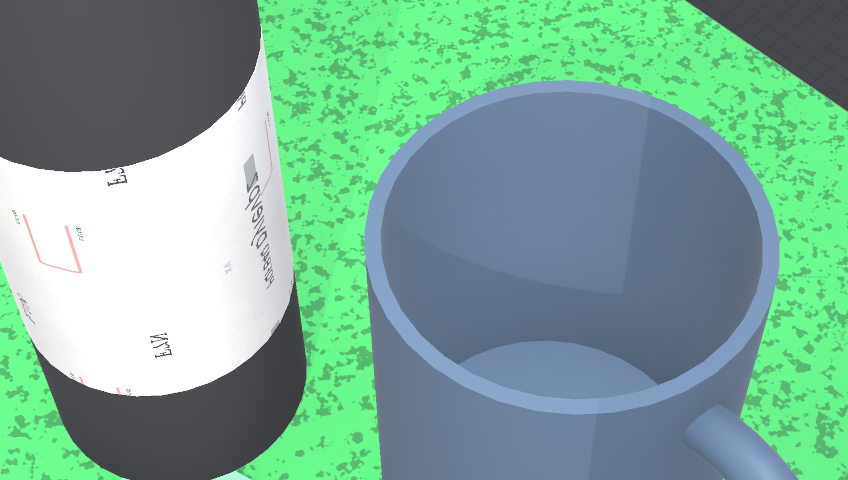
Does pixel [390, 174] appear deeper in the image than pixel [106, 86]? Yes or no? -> Yes.
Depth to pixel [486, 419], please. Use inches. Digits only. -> 11.3
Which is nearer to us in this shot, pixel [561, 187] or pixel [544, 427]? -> pixel [544, 427]
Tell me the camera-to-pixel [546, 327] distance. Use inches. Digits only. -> 15.4
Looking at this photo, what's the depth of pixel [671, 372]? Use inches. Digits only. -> 14.9
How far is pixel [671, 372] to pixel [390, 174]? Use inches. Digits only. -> 4.0
